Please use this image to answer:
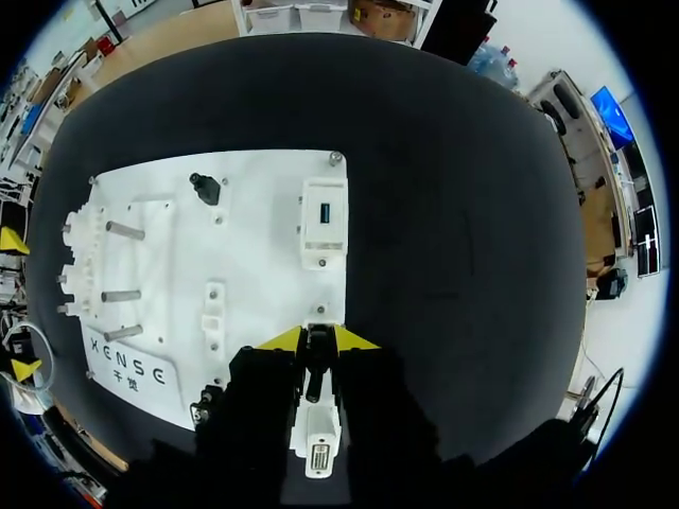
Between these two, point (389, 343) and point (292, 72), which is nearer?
point (389, 343)

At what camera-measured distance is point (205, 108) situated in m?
0.171

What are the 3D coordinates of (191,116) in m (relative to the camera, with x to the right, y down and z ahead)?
(-0.139, -0.136, 0.169)

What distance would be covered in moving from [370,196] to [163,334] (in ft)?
0.657

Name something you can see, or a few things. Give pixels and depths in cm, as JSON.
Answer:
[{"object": "small white socket block", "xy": [317, 434], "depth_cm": 8.8}, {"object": "small black post", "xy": [204, 189], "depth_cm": 12.0}, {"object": "narrow black Ethernet plug", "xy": [315, 365], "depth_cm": 9.1}]

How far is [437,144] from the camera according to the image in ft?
0.595

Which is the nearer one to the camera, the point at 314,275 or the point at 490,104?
the point at 314,275

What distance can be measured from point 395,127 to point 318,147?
0.248 ft

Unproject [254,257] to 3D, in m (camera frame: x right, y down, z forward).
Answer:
(-0.051, 0.006, 0.149)

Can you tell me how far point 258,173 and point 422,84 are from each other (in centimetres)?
21.1

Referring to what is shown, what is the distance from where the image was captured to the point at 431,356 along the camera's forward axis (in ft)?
0.518

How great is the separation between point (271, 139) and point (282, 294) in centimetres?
12.5

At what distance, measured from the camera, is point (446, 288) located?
0.543 ft

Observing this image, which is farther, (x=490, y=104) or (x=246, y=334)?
(x=490, y=104)

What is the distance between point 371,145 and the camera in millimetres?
175

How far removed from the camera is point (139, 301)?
0.440 feet

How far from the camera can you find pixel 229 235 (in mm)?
150

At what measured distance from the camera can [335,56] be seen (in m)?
0.188
